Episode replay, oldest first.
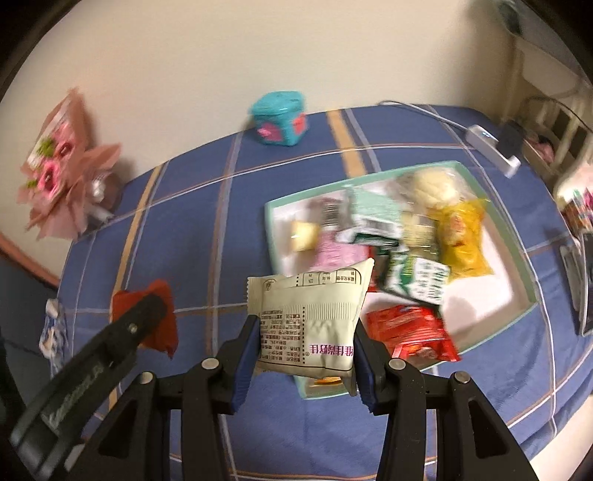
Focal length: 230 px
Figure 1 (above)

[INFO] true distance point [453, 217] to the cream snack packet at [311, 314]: 207 millimeters
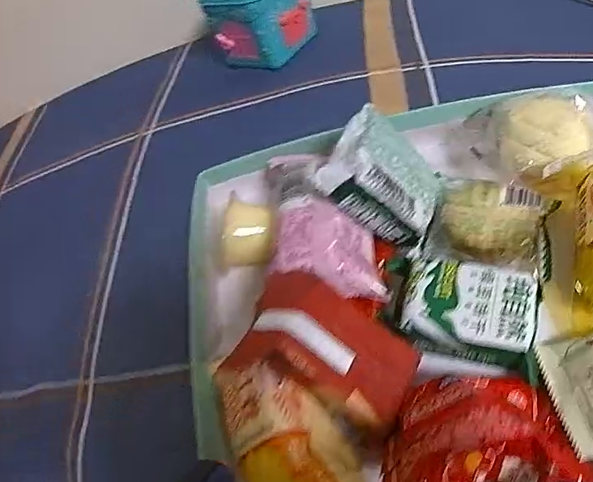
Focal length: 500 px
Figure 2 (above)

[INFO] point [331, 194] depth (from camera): 236 millimeters
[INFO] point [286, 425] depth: 192 millimeters
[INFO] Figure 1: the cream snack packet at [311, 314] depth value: 99 millimeters
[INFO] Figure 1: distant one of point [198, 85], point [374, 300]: point [198, 85]
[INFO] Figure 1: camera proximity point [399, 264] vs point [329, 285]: point [329, 285]
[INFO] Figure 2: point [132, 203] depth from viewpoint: 374 millimeters
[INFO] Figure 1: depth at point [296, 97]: 312 millimeters
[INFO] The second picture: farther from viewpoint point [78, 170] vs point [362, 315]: point [78, 170]
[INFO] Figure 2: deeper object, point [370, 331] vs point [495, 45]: point [495, 45]
